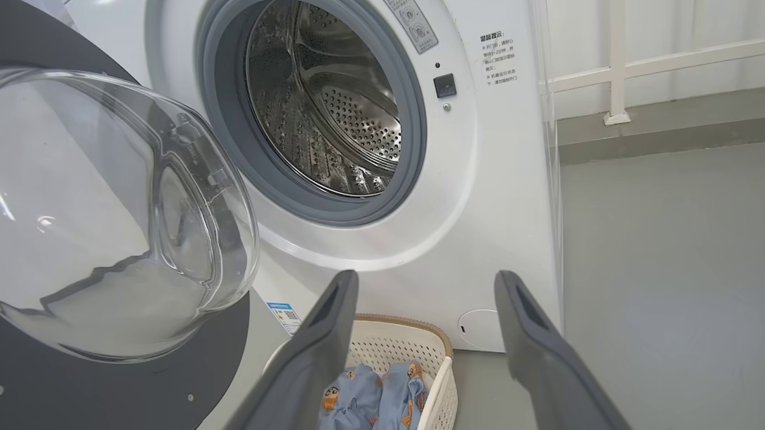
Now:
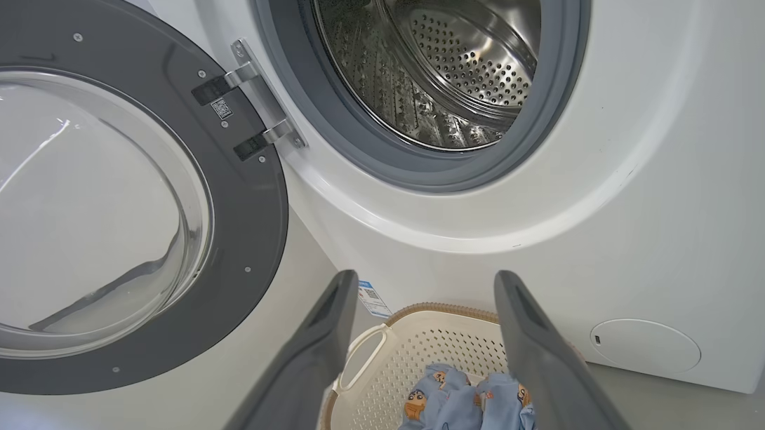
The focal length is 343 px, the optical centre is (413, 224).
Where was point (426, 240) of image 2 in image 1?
[336, 263]
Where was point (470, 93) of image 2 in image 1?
[372, 151]
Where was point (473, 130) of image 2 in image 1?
[375, 179]
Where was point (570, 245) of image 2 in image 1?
[433, 259]
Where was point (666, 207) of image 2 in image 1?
[480, 230]
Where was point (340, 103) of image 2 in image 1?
[267, 158]
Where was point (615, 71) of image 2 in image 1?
[443, 153]
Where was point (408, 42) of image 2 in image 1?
[321, 109]
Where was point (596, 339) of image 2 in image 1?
[462, 329]
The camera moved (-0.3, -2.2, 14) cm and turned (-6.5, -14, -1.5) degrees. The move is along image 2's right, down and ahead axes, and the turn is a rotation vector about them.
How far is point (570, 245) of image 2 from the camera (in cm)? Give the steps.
In image 1: (433, 259)
Lens distortion: small
Without the rotation = (433, 259) rotated by (6.5, 14, 1.5) degrees = (519, 222)
Disparity in x = 519 - 570 = -51 px
Pixels from centre = 519 - 413 = 106 px
Depth = (focal length * move right - pixels from centre * move ahead) / disparity = (343 * (-0.3) - 106 * 14) / (-51) = (-102.9 - 1484) / (-51) = -1586.9 / (-51) = 31.1 cm
